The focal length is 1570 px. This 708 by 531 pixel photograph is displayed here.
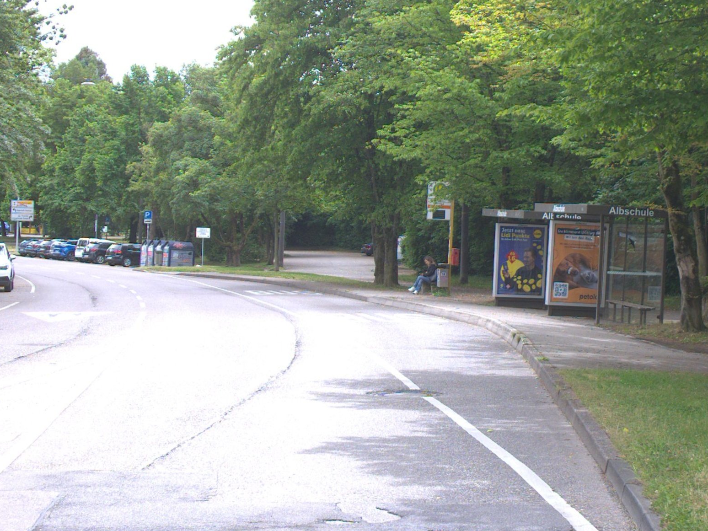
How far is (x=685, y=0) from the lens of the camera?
1856 cm

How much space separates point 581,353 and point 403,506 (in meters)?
12.8

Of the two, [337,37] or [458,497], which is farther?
[337,37]

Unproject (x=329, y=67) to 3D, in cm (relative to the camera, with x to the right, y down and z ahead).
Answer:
(-85, -671, 5354)

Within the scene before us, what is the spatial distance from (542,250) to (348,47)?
15321mm

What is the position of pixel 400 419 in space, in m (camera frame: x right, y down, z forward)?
(0.42, 1.37, 14.01)

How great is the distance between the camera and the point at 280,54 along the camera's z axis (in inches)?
2071

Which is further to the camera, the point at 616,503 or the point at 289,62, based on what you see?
the point at 289,62

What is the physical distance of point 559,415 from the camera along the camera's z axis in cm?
1467

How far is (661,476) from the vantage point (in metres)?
9.49

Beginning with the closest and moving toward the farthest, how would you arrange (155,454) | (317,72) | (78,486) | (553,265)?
(78,486), (155,454), (553,265), (317,72)

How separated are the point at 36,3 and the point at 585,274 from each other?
806 inches

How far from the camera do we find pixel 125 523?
28.1ft

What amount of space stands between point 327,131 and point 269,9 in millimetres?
4812

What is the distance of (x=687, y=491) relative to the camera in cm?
885

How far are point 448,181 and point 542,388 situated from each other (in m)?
30.3

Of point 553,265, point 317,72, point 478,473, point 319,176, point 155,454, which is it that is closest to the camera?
point 478,473

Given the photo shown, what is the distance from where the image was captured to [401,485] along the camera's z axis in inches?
396

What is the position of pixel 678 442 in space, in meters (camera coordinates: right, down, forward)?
(2.41, 1.31, 11.63)

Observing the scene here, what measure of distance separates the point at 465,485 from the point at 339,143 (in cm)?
4445

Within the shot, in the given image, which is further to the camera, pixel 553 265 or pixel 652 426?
pixel 553 265

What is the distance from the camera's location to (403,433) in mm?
12978

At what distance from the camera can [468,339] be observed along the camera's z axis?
26.4 metres
